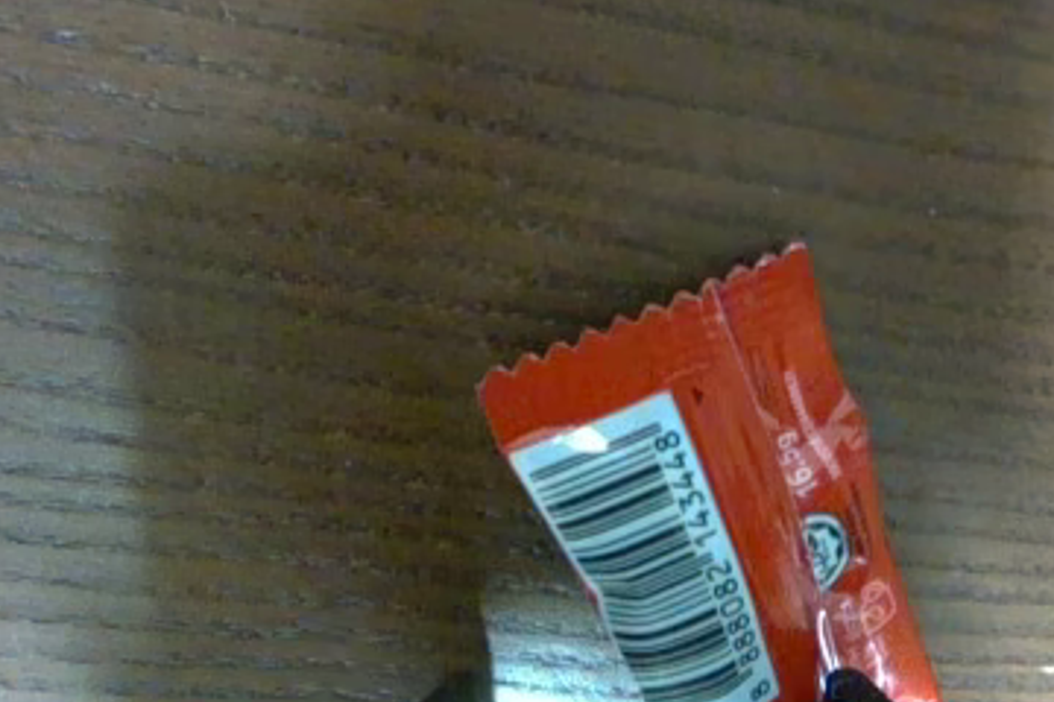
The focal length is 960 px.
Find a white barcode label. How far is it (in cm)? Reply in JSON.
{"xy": [616, 484], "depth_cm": 8.3}
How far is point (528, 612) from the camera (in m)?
0.094
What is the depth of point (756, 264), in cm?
8.9
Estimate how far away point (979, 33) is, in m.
0.089
